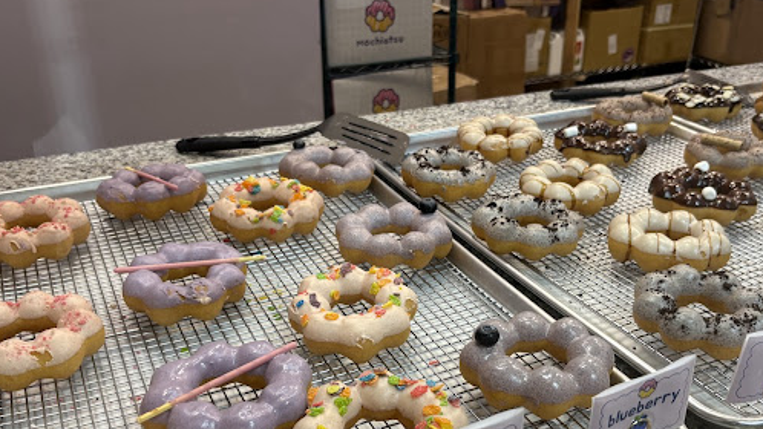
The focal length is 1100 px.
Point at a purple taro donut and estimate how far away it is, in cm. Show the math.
Position in the image: (238, 417)
Edge pixels: (141, 412), (310, 382)
Size in the image = sqrt((310 - 141)^2 + (412 - 382)^2) = 172 px
Actual size ≈ 9.3 cm
Distance = focal length * actual size / size in the image = 1100 * 9.3 / 172 = 59.5 cm
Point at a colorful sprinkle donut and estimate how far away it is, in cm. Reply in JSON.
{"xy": [371, 405], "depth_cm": 61.0}
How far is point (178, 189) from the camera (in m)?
0.832
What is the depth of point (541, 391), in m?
0.607
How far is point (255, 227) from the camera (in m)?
0.793
